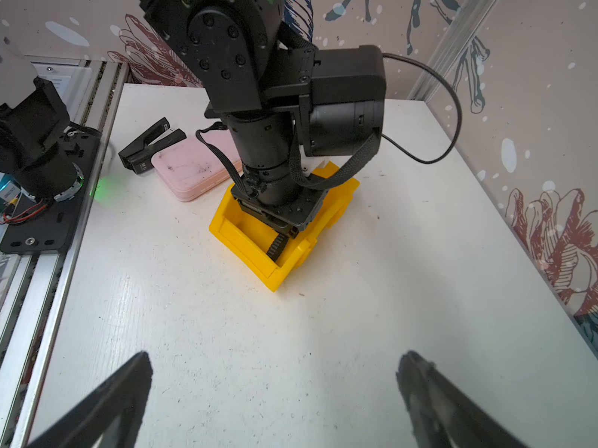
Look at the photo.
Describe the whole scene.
A white table stands against a wall decorated with a floral pattern, and a black robot arm hangs over a yellow bin on it. A pink object and a small black object lie near the bin, and another black mechanical part is mounted on metal rails at the left. Two dark, blurry gripper fingers show at the bottom of the view.
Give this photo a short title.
Robot arm over a yellow bin
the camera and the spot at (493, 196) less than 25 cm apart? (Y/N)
N
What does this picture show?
A black robot arm reaches over a yellow plastic bin on a white table, with a pink object and a small black object beside it.
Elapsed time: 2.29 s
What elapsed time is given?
2.29 s
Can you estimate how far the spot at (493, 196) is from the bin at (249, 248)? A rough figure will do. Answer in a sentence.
The direct distance between the bin at (249, 248) and the spot at (493, 196) works out to 54 cm.
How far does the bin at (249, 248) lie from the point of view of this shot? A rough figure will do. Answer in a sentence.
The bin at (249, 248) appears at a camera distance of 31 cm.
